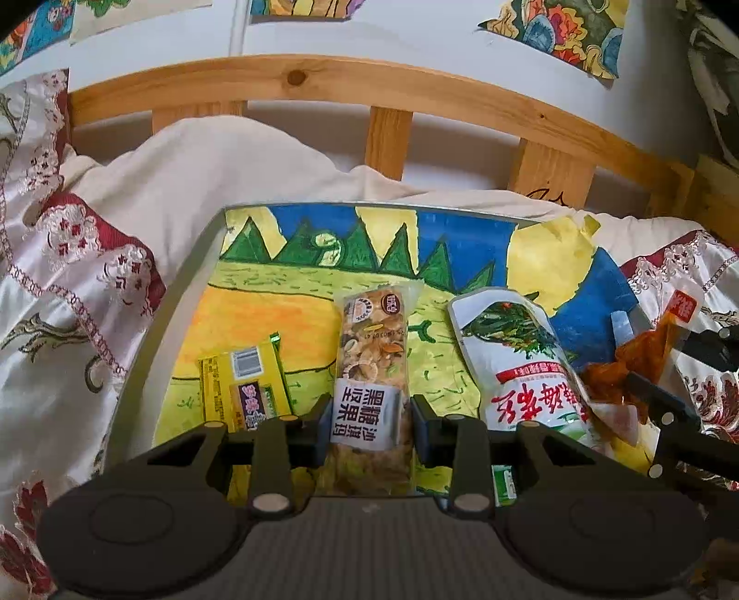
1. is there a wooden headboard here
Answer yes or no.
yes
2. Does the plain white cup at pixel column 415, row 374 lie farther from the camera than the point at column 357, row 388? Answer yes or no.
I can't tell, because I don't see any plain white cup.
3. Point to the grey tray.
column 185, row 286
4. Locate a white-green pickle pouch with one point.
column 517, row 365
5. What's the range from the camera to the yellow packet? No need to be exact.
roughly 18 centimetres
